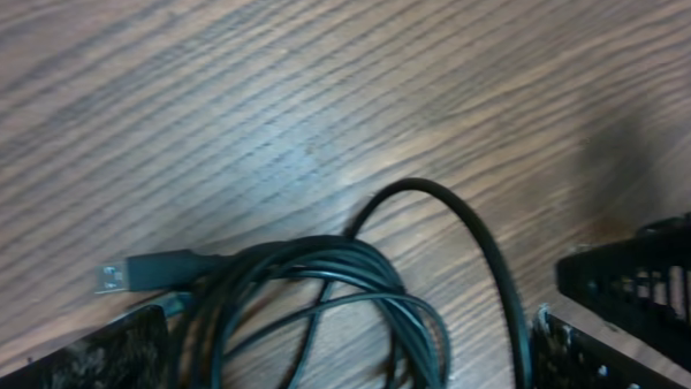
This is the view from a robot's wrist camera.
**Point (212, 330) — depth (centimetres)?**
15.8 centimetres.

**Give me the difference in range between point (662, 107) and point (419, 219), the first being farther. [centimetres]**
4.2 centimetres.

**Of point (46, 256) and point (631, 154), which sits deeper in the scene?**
Point (631, 154).

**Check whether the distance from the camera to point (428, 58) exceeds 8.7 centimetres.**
Yes.

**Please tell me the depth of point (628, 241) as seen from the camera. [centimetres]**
13.5 centimetres.

